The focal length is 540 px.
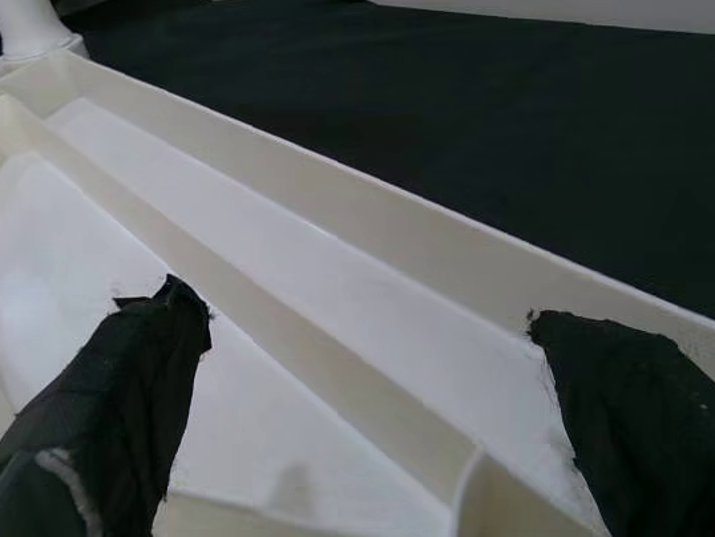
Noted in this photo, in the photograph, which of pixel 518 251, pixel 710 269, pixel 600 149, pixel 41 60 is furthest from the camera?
pixel 41 60

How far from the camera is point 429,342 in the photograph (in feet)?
0.564

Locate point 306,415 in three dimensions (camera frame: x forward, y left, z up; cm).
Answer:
(16.8, 1.6, -4.5)

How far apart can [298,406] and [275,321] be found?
3.1 centimetres

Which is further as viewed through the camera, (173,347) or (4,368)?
(4,368)

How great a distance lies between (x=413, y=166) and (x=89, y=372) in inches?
8.81

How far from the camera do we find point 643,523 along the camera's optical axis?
0.242ft

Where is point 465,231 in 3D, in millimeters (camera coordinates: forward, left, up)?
(168, -33, 11)

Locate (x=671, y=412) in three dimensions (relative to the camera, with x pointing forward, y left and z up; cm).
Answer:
(6.9, -4.0, -1.8)

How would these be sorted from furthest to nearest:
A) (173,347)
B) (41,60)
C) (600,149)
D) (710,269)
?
1. (41,60)
2. (600,149)
3. (710,269)
4. (173,347)

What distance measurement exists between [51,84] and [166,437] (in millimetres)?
371

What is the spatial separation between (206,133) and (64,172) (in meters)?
0.104

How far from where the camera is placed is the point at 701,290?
0.191 meters

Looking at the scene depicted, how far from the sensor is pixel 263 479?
0.497 ft

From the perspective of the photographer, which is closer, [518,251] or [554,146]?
[518,251]

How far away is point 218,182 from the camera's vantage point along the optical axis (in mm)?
263

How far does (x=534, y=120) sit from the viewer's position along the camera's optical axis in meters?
0.297

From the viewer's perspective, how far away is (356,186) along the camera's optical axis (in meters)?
0.199

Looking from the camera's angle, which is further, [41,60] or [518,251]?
[41,60]

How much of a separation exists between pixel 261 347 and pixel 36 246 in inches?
5.66

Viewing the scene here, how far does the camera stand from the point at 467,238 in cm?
16.8

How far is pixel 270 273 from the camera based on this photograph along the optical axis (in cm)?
20.9

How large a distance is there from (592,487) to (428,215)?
106 millimetres
